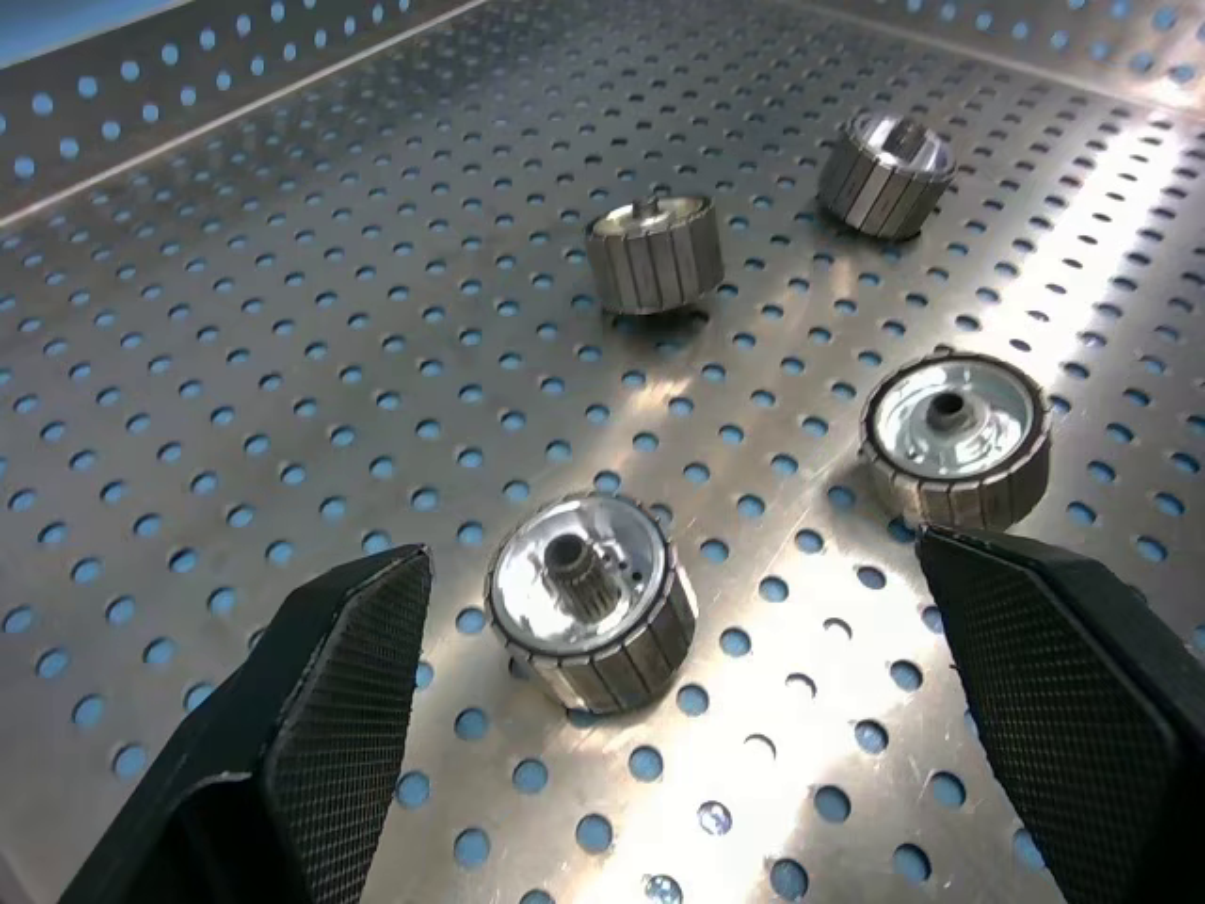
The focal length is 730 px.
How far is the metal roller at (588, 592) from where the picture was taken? 13.2 cm
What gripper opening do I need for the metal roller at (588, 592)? 3.5 cm
